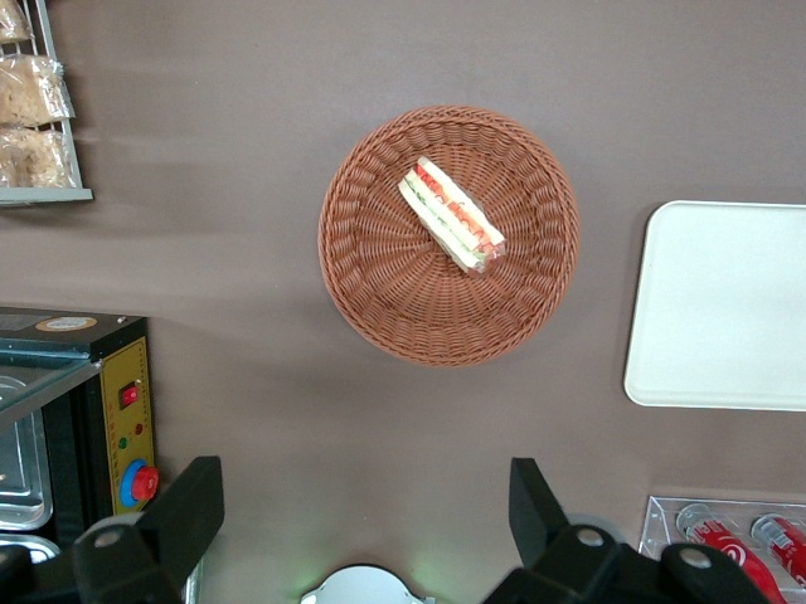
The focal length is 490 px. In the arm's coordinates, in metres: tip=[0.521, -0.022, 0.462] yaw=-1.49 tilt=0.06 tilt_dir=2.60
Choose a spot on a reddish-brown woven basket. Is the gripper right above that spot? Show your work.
Reddish-brown woven basket: at (393, 282)
Going straight down, the gripper lands at: (406, 274)
Offset right in the image ≈ -0.016 m
Offset up in the image ≈ -0.010 m
Image right, in the arm's axes = (cos(yaw), sin(yaw)) = (cos(-1.49), sin(-1.49)) = (0.081, -0.997)
Image up, in the arm's axes = (-sin(yaw), cos(yaw)) = (0.997, 0.081)
Move = offset right · image right + offset up · image up = -0.016 · (0.081, -0.997) + (-0.010) · (0.997, 0.081) = (-0.011, 0.015) m
Goal = tip + move = (0.521, -0.022) + (-0.011, 0.015) = (0.510, -0.007) m
Length of the move = √((-0.011)² + 0.015²) = 0.019 m
Lined up (within 0.02 m)? 0.019 < 0.02, so yes
